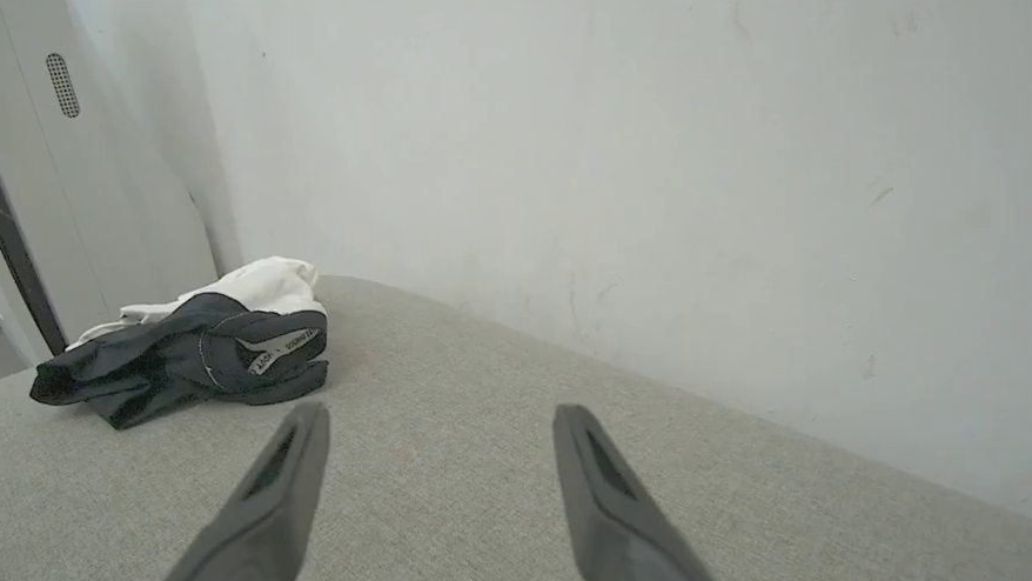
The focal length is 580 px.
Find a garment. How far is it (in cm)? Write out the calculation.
Position in the image: (223, 345)
Edges: (33, 384), (326, 318)
Span in pixels = √((326 - 33)² + (384 - 318)²) = 300 px
Real span ≈ 19.3 cm
Depth = focal length · real span / span in pixels = 580 · 19.3 / 300 = 37.3 cm
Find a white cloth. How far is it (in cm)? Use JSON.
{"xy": [270, 284], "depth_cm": 40.2}
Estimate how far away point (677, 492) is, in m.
0.293
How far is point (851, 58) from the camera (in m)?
0.370
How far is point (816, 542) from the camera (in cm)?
26.1
